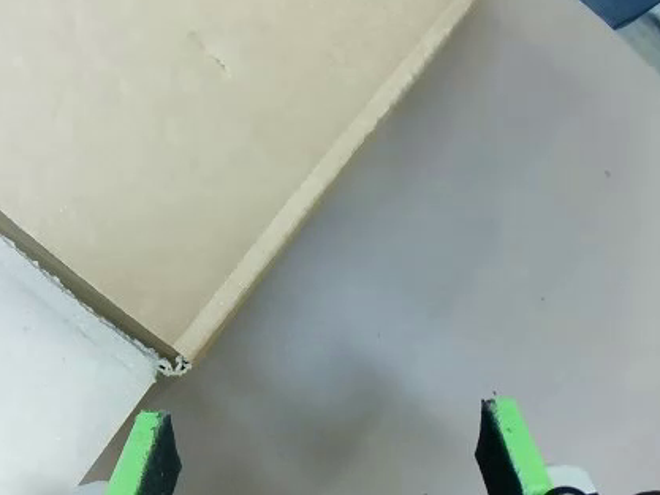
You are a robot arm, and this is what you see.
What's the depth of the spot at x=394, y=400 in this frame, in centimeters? The depth is 25.4 cm.
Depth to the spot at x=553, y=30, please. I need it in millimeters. 306 mm from the camera.
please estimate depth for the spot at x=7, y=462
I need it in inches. The spot at x=7, y=462 sits about 5.2 in away.
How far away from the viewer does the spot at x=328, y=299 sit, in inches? Close to 10.1 in.
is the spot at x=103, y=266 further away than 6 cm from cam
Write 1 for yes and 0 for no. 1
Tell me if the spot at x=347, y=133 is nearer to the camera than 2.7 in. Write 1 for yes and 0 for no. 0
